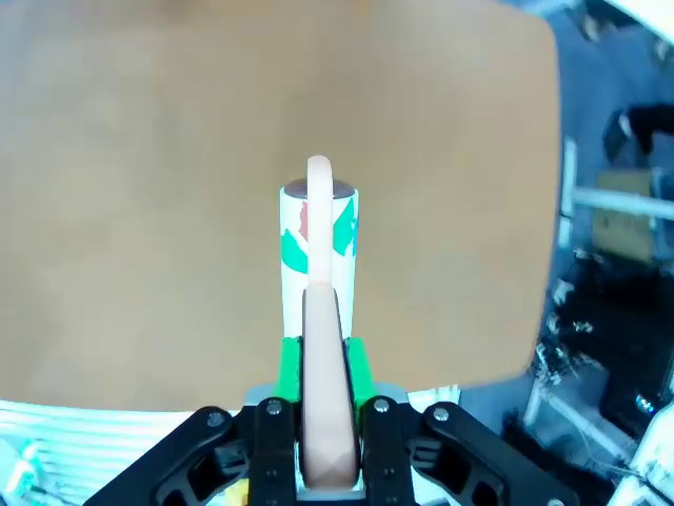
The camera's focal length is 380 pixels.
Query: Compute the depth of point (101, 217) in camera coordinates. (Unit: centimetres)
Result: about 38.6 centimetres
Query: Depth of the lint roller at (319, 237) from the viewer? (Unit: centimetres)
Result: about 17.1 centimetres
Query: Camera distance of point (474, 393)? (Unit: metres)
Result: about 1.553 metres
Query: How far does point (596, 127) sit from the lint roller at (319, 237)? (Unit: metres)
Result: about 1.867 metres
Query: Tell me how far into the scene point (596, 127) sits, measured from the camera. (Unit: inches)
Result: about 56.5 inches
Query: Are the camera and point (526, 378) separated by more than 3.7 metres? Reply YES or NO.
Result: NO
